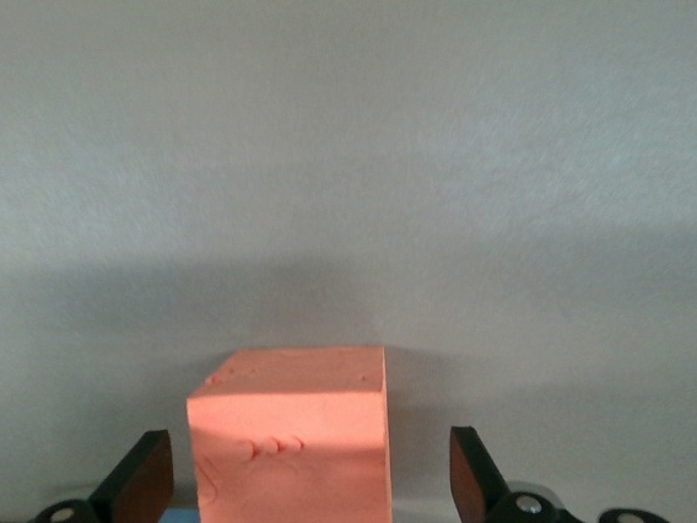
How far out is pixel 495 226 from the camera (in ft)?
0.637

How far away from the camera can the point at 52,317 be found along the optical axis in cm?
20.7

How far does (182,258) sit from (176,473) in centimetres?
9.6

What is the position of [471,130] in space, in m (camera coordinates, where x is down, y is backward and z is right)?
(-0.053, -0.192, 0.050)

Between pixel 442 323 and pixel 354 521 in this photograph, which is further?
pixel 442 323

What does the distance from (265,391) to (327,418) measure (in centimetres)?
2.0

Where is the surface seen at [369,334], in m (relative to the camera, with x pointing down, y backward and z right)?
(0.030, -0.198, 0.009)

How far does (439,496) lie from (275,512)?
9.2cm

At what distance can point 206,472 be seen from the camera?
140mm

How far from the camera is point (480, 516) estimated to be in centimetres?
11.5

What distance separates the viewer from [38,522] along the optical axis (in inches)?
3.93

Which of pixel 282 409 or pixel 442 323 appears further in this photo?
pixel 442 323

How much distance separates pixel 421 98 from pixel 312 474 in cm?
14.5

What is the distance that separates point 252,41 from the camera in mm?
195

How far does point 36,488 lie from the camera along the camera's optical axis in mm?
213

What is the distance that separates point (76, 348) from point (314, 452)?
0.132m

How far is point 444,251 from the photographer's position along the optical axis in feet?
0.641

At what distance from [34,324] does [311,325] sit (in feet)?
0.407

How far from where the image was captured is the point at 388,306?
0.198 metres

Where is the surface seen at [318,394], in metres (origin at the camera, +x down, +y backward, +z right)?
(0.038, -0.136, -0.009)

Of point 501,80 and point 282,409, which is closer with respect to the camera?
point 282,409
